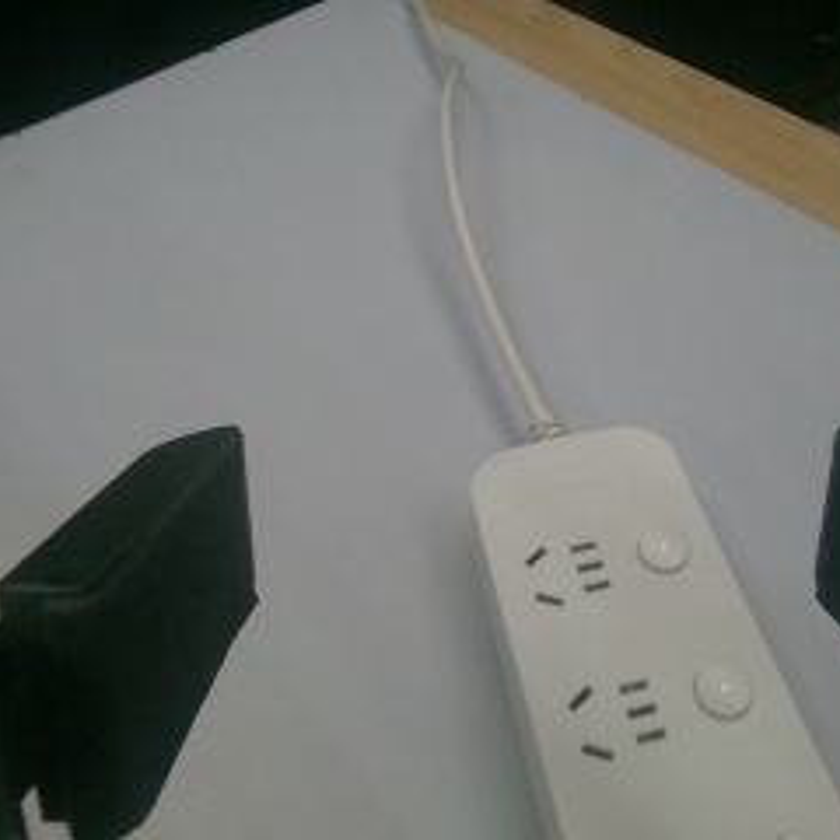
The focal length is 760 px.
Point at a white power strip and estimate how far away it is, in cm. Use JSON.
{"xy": [670, 747], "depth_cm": 18.8}
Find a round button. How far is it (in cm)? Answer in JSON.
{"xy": [719, 687], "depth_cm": 19.4}
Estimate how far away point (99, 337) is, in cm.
31.9
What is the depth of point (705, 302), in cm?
32.2
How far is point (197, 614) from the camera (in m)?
0.08
